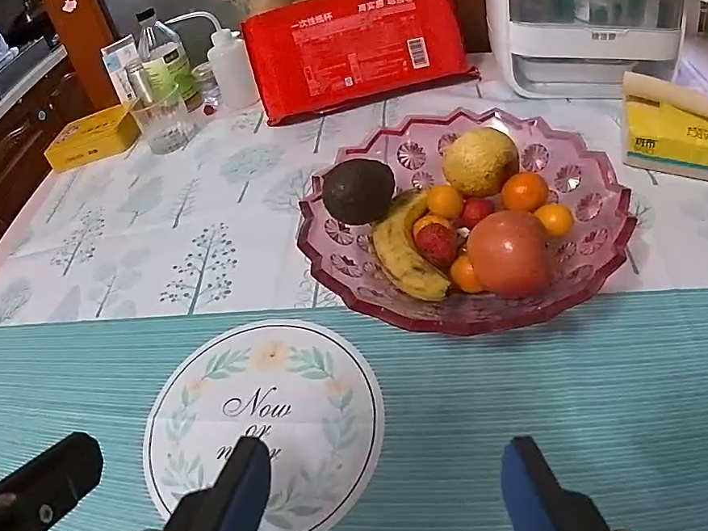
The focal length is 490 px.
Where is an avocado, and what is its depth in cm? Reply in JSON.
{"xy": [358, 189], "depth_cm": 39.1}
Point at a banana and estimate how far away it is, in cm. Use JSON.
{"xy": [404, 266], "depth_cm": 38.7}
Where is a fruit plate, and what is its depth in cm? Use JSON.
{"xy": [587, 254], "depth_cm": 36.8}
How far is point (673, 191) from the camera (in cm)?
45.4
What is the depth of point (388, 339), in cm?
40.0
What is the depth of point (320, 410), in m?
0.371
